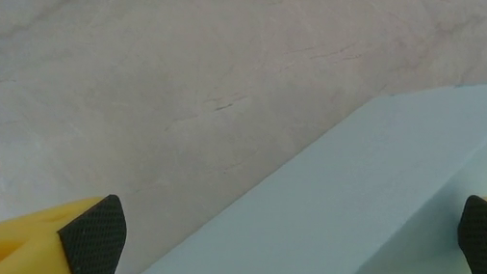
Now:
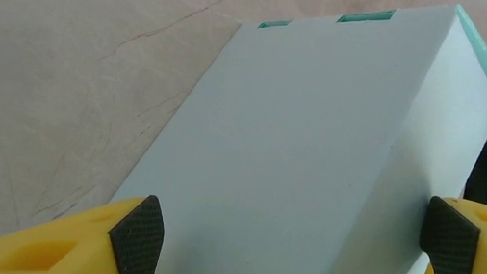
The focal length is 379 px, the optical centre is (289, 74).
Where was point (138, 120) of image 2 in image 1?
[286, 56]
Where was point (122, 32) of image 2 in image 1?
out of view
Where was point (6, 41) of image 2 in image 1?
out of view
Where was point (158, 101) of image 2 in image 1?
[302, 47]
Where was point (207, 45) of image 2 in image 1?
[345, 16]
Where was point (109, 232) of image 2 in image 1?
on the gripper
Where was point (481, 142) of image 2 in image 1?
moved
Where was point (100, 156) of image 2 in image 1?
[255, 75]
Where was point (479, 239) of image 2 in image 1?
on the gripper
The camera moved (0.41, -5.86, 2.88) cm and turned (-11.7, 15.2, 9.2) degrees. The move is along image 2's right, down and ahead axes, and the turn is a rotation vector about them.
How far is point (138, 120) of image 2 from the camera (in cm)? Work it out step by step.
In image 1: (286, 56)
Lens distortion: small
Corrected for the turn = (286, 56) rotated by (11.7, -15.2, -9.2) degrees = (171, -17)
Parallax in y = -17 − 120 = -137 px
Pixels from centre = -17 − 74 = -91 px
Depth = (focal length × move down − pixels from centre × move ahead) / parallax = (379 × (-5.86) − (-91) × 2.88) / (-137) = (-2220.94 − (-262.08)) / (-137) = -1958.86 / (-137) = 14.3 cm
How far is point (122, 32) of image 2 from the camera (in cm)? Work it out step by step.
In image 1: out of view, so can't triangulate
Estimated depth ≈ 14.0 cm
